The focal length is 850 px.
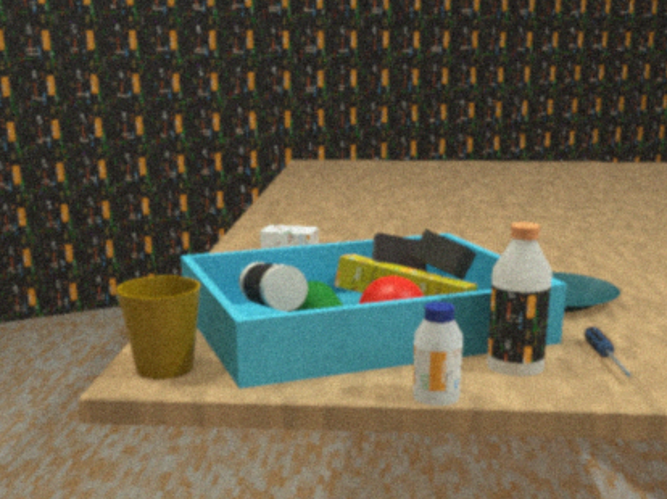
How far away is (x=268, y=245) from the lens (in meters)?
1.32

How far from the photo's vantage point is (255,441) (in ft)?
8.70

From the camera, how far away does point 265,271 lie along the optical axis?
3.255ft

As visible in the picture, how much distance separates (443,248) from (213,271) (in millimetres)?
310

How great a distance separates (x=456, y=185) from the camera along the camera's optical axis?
7.120ft

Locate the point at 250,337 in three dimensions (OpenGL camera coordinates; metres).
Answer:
(-0.086, -0.091, -0.880)

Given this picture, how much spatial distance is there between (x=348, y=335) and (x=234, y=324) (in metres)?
0.13

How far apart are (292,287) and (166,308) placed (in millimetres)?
159

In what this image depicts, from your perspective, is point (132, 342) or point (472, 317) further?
point (472, 317)

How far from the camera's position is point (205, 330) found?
3.393 ft

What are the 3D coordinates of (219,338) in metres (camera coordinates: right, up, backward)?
(-0.128, -0.101, -0.957)

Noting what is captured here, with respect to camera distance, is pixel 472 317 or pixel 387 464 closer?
pixel 472 317

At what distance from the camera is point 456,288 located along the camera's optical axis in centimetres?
105.8

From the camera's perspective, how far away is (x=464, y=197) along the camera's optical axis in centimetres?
201.2

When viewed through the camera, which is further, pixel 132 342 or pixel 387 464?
pixel 387 464

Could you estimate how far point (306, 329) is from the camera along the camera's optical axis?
901 mm

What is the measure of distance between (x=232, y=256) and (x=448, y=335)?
0.42 m
